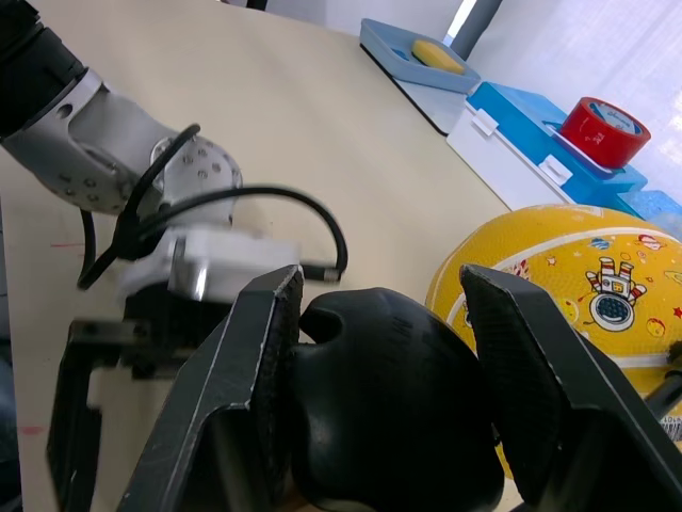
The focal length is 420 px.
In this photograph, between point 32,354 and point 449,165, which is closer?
point 32,354

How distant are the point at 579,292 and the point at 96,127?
0.856 feet

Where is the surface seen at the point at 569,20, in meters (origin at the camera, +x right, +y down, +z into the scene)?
(0.481, -0.480, 0.858)

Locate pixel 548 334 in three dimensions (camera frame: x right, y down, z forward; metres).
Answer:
(0.033, 0.014, 0.066)

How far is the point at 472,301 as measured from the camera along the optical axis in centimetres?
9.5

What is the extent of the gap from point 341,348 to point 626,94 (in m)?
0.956

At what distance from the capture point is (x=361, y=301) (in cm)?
8.3

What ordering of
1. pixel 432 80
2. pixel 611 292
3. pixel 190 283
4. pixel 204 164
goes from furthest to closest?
pixel 432 80
pixel 204 164
pixel 611 292
pixel 190 283

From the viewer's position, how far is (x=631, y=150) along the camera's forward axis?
1.809 ft

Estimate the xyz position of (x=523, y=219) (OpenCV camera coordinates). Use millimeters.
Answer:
(114, -19, 256)

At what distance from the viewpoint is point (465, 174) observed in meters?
0.599

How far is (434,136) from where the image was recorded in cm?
65.5

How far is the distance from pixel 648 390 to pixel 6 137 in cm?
32.3

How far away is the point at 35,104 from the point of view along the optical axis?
0.637 feet

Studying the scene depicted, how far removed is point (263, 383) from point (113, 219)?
0.954 ft

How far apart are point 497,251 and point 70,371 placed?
0.220 meters

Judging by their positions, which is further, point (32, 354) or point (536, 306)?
point (32, 354)

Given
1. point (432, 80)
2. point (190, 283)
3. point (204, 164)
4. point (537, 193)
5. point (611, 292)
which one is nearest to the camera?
point (190, 283)

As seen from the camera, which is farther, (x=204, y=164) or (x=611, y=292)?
(x=204, y=164)

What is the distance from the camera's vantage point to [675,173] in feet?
2.437

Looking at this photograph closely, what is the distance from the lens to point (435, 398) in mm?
73

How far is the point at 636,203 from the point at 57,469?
0.591 metres

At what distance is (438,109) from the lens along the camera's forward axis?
0.728m
